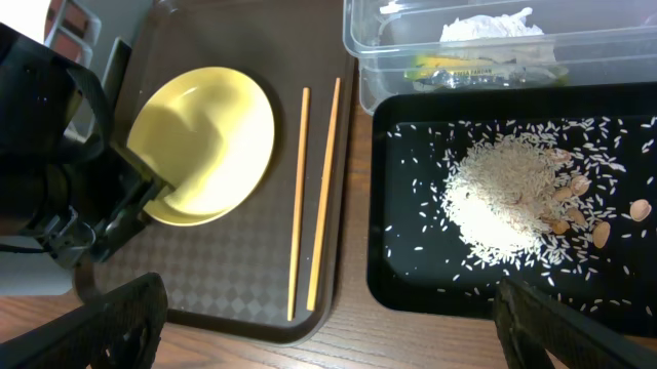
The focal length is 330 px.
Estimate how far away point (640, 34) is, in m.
0.21
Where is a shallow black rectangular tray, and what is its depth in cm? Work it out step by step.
Pixel: (412, 273)
Endpoints: (371, 209), (628, 209)
Size in the image = 628 − 371 = 257 px
Actual size ≈ 20.9 cm
Depth = focal length × actual size / size in the image = 330 × 20.9 / 257 = 26.8 cm
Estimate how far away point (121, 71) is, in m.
0.42
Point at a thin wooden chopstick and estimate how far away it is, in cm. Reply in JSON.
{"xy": [313, 286], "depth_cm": 31.0}
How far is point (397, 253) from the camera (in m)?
0.30
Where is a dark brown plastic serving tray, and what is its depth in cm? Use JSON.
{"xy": [220, 260], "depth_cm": 34.5}
